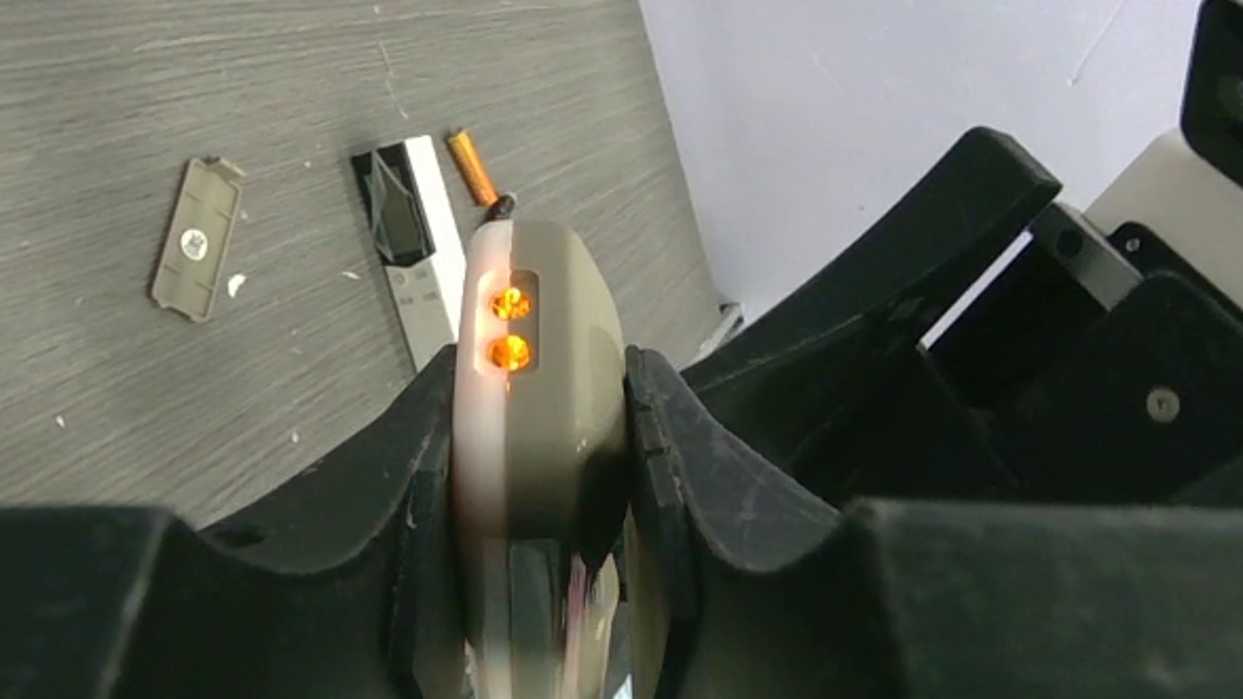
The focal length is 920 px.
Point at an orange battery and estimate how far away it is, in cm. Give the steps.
Location: (464, 153)
Endpoints: (454, 134), (489, 204)
Size in the image = sqrt((489 - 454)^2 + (204 - 134)^2) = 78 px
Physical size: about 4.1 cm
Distance = focal length * physical size / size in the image = 920 * 4.1 / 78 = 48.4 cm
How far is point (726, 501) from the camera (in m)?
0.083
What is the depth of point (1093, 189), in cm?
69.8
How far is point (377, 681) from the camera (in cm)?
6.9
